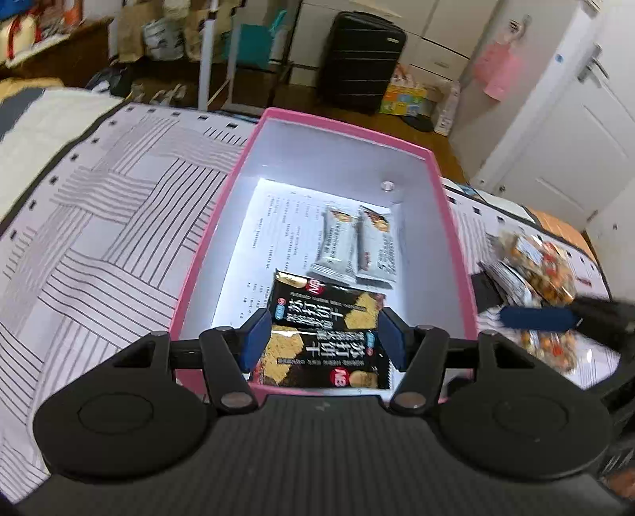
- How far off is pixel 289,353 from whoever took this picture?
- 236 millimeters
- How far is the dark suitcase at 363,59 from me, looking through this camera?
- 1209 millimeters
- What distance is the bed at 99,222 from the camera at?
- 277 millimeters
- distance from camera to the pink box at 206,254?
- 202 millimeters
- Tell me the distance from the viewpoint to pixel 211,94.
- 1044 millimeters
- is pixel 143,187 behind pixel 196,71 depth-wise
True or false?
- false
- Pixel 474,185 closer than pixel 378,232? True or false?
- false
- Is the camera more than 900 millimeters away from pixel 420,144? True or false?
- true
